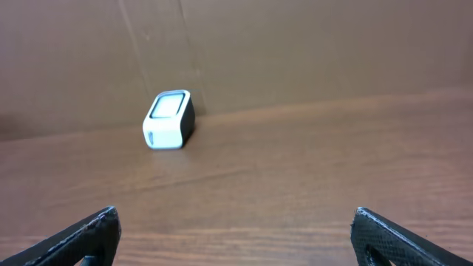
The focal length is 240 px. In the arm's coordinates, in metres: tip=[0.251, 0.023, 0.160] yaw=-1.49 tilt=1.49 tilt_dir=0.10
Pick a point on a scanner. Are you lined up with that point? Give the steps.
Scanner: pixel (169, 120)
Going straight down, the gripper lands: below the picture
Offset right in the picture ≈ -0.161 m
Offset up in the picture ≈ 0.379 m
Picture right, in the arm's axes = (cos(yaw), sin(yaw)) = (cos(-1.49), sin(-1.49)) = (0.081, -0.997)
Picture up, in the arm's axes = (-sin(yaw), cos(yaw)) = (0.997, 0.081)
Move = offset right × picture right + offset up × picture up = -0.161 × (0.081, -0.997) + 0.379 × (0.997, 0.081) = (0.365, 0.191) m
Target = tip + move = (0.251, 0.023) + (0.365, 0.191) = (0.616, 0.214) m
Distance to move = √(0.365² + 0.191²) = 0.412 m
Lined up (within 0.02 m)? 0.412 ≥ 0.02, so no
